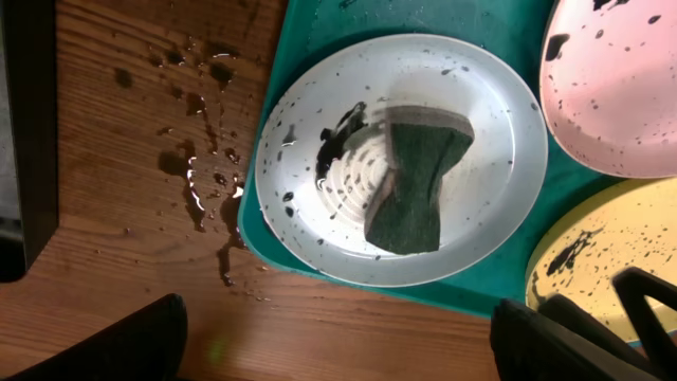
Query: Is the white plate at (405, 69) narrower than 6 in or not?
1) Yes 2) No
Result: 2
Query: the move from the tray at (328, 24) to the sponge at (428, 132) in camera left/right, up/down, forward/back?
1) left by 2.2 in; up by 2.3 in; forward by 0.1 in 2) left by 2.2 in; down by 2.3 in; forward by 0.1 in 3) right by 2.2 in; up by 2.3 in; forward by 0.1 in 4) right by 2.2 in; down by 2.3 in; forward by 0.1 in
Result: 4
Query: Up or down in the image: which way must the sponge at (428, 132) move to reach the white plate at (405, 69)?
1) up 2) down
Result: 1
